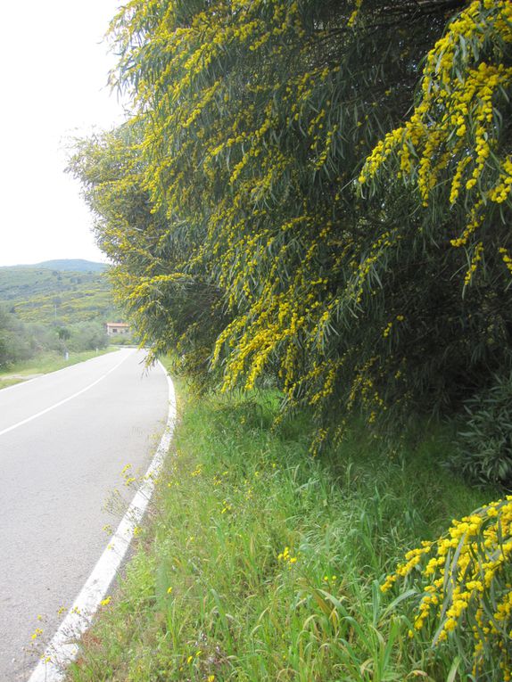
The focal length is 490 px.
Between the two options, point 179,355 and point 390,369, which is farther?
point 179,355

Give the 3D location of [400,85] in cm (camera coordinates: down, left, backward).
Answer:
(-154, -87, -296)

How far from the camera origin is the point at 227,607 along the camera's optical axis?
8.38 ft

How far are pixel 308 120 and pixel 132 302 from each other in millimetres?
3517

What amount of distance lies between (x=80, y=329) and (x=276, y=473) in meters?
59.8

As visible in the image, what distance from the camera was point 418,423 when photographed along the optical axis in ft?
13.4

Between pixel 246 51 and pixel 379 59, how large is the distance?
774mm

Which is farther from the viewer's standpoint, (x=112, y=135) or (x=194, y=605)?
(x=112, y=135)

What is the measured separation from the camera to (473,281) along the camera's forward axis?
2908 mm

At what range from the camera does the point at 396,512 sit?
3139mm

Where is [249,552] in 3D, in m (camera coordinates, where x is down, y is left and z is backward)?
(1.26, 0.04, -2.93)

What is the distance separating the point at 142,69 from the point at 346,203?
147 cm

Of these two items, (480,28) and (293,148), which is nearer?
(480,28)

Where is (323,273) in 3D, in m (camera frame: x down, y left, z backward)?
(-0.41, -0.41, -2.97)

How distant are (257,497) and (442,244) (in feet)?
7.14

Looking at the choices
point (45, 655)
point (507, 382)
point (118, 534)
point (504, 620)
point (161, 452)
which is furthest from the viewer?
point (161, 452)

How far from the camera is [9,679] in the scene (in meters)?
2.47

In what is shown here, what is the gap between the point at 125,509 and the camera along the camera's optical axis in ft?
14.9

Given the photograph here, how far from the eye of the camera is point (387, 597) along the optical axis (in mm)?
2311

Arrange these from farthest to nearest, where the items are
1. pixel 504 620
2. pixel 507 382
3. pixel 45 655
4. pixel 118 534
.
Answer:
pixel 118 534 → pixel 507 382 → pixel 45 655 → pixel 504 620

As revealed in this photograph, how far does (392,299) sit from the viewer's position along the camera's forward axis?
322 centimetres

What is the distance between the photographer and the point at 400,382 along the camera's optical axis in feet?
12.1

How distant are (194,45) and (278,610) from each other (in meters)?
3.01
